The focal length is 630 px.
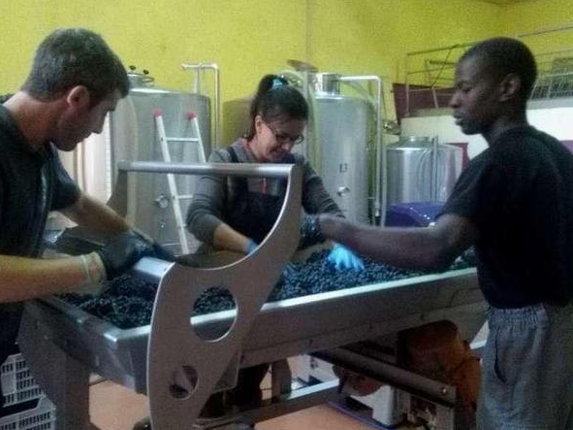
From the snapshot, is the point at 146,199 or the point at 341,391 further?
the point at 146,199

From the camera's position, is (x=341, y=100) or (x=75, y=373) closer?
(x=75, y=373)

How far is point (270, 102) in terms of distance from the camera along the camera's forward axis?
1954 millimetres

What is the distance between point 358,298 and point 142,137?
250cm

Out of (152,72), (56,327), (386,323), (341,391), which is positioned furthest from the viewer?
(152,72)

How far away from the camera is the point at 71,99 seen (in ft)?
4.05

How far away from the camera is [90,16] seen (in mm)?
4047

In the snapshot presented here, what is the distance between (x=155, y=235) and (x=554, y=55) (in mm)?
4339

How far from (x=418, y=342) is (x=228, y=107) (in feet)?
10.4

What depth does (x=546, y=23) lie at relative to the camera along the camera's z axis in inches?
255

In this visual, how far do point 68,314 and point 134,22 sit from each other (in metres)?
3.37

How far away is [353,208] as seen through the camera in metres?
4.90

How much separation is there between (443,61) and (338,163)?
218 cm

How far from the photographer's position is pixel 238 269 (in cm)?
120

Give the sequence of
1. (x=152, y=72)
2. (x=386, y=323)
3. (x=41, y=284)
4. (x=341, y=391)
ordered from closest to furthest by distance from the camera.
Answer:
(x=41, y=284) < (x=386, y=323) < (x=341, y=391) < (x=152, y=72)

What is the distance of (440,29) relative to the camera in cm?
641

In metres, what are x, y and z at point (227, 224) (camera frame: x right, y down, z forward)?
(-0.19, 0.03, 1.99)

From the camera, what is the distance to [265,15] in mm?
4968

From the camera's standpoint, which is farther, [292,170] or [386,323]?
[386,323]

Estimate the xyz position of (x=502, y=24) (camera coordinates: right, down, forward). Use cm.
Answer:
(229, -202, 691)

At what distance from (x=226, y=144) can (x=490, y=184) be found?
3455 millimetres

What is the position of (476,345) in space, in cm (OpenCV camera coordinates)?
(78, 53, 264)

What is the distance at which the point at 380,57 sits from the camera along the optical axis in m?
5.93
